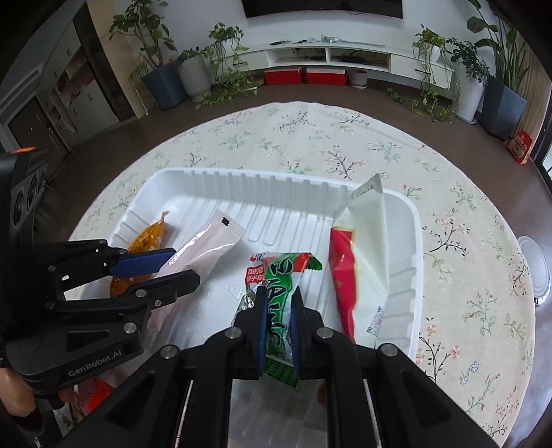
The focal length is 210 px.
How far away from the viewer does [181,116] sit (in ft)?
5.648

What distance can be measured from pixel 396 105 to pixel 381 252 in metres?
1.802

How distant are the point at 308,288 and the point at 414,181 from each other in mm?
165

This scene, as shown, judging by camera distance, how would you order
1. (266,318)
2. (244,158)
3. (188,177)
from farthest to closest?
(244,158) > (188,177) > (266,318)

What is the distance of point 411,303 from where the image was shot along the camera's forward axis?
0.108 meters

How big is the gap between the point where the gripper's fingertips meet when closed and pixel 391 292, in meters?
0.081

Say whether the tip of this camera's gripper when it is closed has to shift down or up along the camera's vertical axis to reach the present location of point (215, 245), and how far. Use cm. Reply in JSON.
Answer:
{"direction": "up", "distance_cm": 3.1}

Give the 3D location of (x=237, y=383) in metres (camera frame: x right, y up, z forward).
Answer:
(-0.027, -0.102, 0.122)

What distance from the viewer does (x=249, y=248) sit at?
178mm

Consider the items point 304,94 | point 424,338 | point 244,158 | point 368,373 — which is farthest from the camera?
point 304,94

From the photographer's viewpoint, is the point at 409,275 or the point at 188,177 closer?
the point at 409,275

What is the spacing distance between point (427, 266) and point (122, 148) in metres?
2.631

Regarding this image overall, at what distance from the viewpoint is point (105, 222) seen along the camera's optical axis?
0.800ft

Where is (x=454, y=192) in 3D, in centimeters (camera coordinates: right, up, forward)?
(20.3, 5.3, 17.3)

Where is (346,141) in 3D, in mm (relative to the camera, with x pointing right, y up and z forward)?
(88, 124, 237)

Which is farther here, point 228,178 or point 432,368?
point 228,178

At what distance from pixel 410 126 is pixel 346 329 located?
5.074ft

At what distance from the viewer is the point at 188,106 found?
1.863 m

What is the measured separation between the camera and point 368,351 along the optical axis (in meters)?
0.069

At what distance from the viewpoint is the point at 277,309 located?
103 mm

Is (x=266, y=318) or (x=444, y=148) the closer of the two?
(x=266, y=318)

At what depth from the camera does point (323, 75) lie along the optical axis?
149.4cm

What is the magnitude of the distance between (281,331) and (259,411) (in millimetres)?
75

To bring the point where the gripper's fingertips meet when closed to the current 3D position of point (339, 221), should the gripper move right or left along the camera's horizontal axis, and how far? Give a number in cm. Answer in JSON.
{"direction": "right", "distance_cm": 4.1}

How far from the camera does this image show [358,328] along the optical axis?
89mm

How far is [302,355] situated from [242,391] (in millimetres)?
88

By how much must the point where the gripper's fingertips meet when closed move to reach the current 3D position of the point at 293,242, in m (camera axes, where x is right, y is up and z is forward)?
(0.013, 0.034, 0.045)
